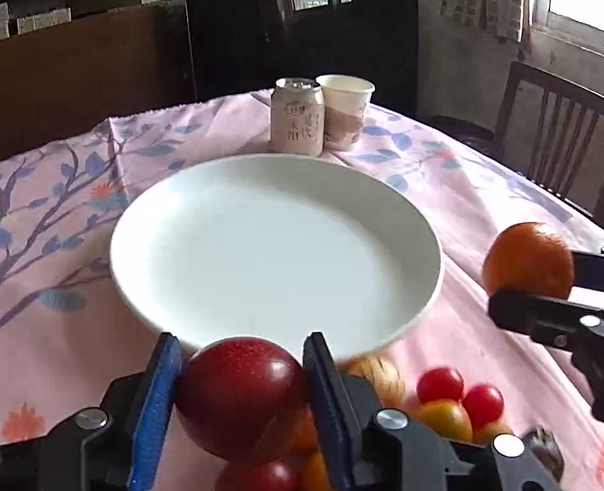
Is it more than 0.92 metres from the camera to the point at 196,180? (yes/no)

no

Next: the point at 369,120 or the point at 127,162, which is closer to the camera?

the point at 127,162

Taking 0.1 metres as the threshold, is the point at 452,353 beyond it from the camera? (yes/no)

yes

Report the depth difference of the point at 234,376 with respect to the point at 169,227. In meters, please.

-0.23 metres

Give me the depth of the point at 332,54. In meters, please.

1.26 metres

